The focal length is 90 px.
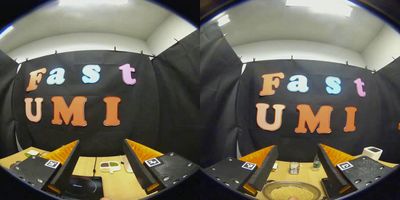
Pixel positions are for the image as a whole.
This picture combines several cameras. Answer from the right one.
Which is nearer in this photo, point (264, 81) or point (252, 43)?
point (264, 81)

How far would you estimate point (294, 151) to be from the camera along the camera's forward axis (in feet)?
2.51

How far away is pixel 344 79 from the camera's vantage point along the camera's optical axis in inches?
35.15

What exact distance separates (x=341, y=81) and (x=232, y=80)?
49.01 inches

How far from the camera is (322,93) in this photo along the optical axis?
883 mm

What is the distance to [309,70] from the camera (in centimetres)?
96.3

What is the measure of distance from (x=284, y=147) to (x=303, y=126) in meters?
0.32

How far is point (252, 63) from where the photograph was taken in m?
1.01

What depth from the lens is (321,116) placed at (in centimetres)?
82.9

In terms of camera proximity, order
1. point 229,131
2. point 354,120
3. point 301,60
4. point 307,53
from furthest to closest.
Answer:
point 307,53, point 301,60, point 354,120, point 229,131

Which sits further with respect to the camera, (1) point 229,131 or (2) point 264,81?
(2) point 264,81

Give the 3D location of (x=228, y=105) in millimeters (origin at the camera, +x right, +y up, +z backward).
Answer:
(-744, -57, -697)

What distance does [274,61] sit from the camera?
101.8 centimetres

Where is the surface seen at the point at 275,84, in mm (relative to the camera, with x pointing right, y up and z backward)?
(-261, 193, -918)

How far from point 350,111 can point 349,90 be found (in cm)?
26.5

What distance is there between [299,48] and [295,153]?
2.12 meters

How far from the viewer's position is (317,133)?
2.630 ft
